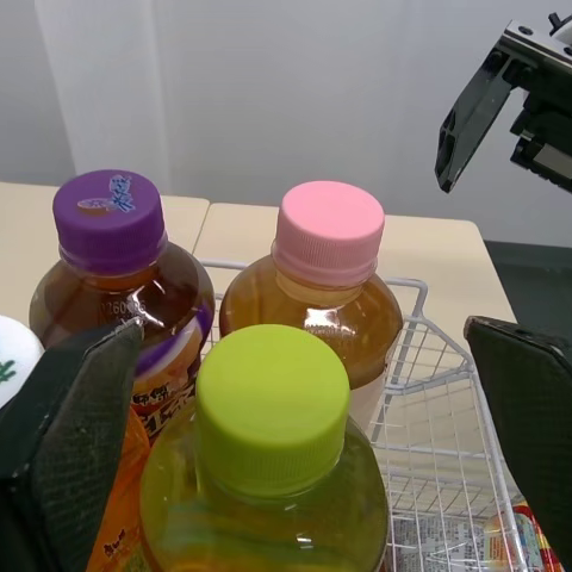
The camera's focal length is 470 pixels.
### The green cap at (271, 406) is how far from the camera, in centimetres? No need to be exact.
Roughly 8 cm.

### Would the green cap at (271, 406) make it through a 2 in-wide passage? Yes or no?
Yes.

